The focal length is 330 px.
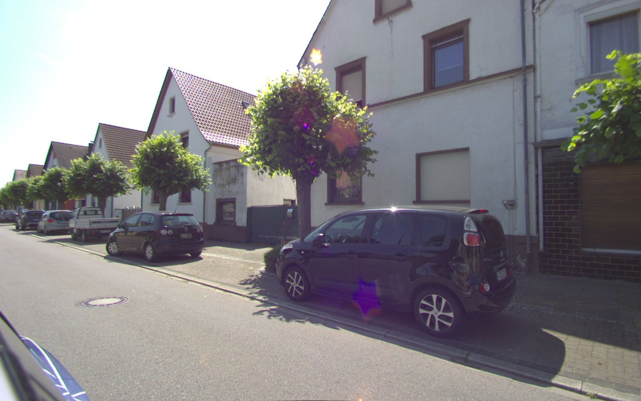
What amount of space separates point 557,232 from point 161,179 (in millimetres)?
13810

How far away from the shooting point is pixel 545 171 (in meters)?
7.98

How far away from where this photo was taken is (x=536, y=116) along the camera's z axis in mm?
8140

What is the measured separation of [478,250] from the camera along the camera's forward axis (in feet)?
13.1

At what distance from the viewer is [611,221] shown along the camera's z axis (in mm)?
7330

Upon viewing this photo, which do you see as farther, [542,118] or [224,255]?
[224,255]

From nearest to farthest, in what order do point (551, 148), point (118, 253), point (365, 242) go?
1. point (365, 242)
2. point (551, 148)
3. point (118, 253)

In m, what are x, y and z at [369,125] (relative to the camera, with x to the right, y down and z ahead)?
(1.44, -1.91, 8.93)

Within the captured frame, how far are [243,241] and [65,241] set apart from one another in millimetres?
10227

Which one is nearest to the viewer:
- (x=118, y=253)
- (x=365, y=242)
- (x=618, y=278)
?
(x=365, y=242)

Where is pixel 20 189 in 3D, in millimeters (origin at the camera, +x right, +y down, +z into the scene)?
(-33166, -1063, 37475)

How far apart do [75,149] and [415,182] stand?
5096 centimetres

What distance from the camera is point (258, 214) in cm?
1542

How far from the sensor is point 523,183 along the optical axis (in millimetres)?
8253

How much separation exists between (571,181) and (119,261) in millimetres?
12798

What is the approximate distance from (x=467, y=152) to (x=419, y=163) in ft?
4.48

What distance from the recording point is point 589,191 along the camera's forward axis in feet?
24.8

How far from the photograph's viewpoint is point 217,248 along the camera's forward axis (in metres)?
14.0

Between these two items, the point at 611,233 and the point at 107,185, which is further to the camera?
the point at 107,185

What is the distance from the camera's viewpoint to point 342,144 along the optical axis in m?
8.12

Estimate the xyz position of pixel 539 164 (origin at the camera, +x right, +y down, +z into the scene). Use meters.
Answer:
(5.44, -0.82, 8.11)

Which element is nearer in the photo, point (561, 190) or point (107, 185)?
point (561, 190)

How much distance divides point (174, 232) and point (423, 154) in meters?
7.89
